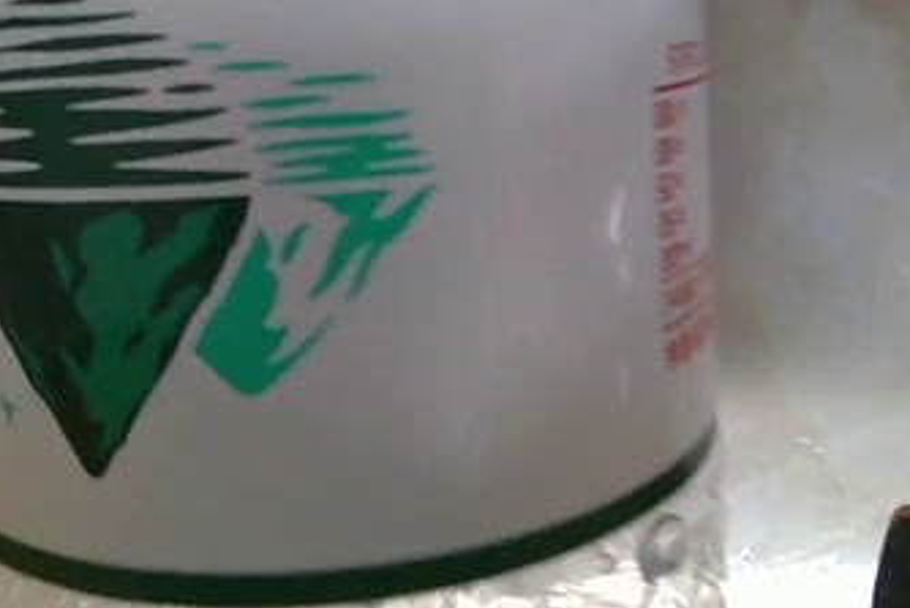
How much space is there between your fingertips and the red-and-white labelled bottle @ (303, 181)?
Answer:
1.8 in
